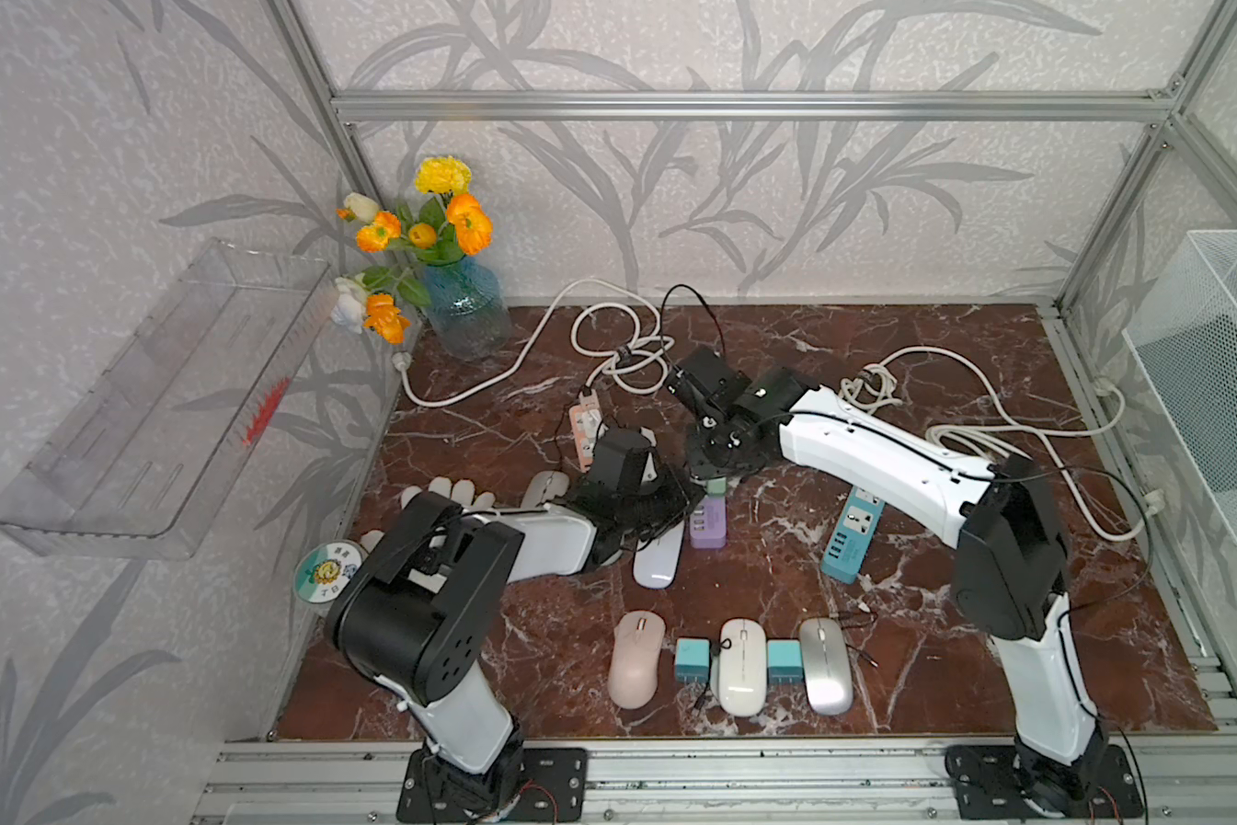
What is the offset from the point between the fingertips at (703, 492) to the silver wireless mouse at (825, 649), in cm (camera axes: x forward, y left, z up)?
-12.0, -15.2, -16.9
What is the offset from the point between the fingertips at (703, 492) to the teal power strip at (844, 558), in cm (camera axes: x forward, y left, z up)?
-5.2, -18.8, -7.8
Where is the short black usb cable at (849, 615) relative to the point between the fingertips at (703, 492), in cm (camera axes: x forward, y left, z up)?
-7.3, -19.0, -14.5
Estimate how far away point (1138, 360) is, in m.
0.886
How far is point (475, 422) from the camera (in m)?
1.065
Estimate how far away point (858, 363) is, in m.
1.138
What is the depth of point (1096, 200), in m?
1.119
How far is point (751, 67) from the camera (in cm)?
94.4
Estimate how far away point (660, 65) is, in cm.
94.2
